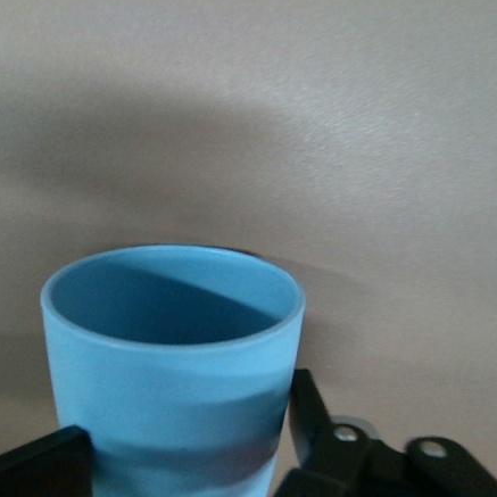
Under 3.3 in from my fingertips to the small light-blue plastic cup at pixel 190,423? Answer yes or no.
yes
